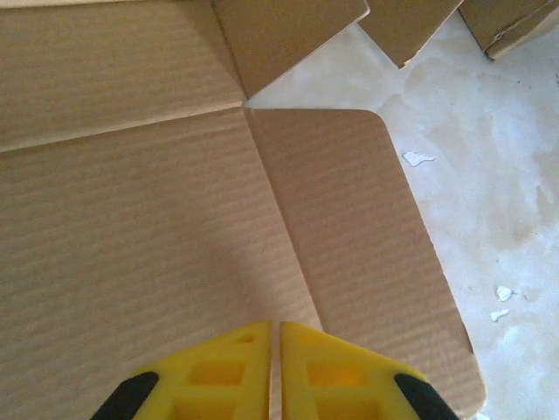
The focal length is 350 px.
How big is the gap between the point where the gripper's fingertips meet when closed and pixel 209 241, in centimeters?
4.1

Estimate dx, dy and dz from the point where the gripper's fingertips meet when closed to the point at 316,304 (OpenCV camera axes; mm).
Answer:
(15, -1, 31)

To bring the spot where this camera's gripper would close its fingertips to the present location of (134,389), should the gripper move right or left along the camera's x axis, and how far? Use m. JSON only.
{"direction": "left", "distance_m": 0.025}

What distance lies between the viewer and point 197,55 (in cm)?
13.1

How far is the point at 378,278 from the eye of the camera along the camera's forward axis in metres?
0.134

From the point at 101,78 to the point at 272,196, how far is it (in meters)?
0.073

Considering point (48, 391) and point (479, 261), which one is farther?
point (479, 261)

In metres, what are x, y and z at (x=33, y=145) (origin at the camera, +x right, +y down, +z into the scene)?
(-0.076, -0.021, 0.108)

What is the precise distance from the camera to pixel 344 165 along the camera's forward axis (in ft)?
0.459

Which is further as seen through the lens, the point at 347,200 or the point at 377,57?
the point at 377,57

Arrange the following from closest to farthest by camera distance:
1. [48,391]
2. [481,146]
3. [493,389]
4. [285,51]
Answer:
[48,391] → [285,51] → [493,389] → [481,146]

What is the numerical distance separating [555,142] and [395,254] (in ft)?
0.406

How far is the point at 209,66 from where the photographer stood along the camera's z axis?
13.2 centimetres

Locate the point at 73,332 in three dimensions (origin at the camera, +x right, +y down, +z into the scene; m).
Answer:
(-0.059, 0.036, 0.101)

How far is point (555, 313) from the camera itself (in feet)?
0.519

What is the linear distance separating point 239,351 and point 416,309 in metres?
0.091

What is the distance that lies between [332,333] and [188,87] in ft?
0.344

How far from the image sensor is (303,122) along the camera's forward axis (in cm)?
13.9

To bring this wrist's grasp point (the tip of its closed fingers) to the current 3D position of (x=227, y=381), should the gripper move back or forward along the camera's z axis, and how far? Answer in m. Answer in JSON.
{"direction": "back", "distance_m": 0.020}

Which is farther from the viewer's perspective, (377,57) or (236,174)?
(377,57)

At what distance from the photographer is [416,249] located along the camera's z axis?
14.2 centimetres

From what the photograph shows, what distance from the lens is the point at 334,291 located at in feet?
0.419

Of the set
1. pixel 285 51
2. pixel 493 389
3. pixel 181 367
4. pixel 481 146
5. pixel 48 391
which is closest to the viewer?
pixel 181 367

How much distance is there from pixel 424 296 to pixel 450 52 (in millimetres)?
123

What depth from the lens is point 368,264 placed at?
13.4cm

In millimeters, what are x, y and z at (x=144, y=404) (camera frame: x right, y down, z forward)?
(-21, 31, 55)

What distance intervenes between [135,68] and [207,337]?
9.7 cm
